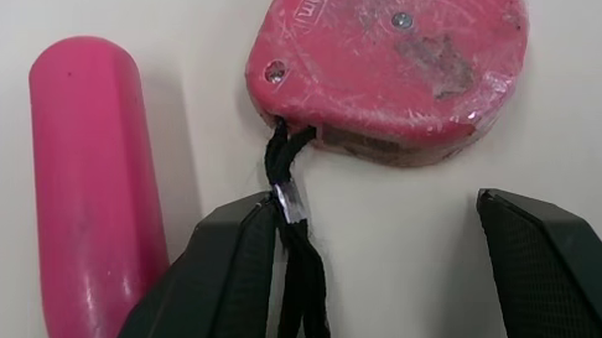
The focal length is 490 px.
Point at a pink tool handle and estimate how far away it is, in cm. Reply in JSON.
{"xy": [86, 227], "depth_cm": 8.5}
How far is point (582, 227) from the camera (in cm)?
7.9
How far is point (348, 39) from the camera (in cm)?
10.1
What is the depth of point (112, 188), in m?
0.087
